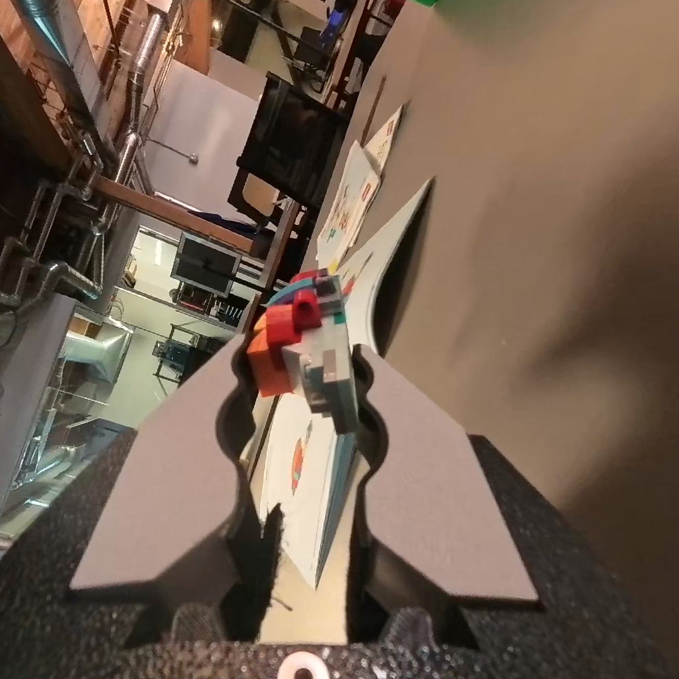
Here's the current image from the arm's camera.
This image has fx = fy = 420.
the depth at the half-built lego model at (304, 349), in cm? 11.6 cm
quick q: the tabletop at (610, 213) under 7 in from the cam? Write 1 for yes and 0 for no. 1
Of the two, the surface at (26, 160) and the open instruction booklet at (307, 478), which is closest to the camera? The open instruction booklet at (307, 478)
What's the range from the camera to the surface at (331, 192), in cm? 66.7 cm
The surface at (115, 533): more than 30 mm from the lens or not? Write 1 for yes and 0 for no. 1
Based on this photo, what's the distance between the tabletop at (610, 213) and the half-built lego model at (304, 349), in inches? 3.8 in
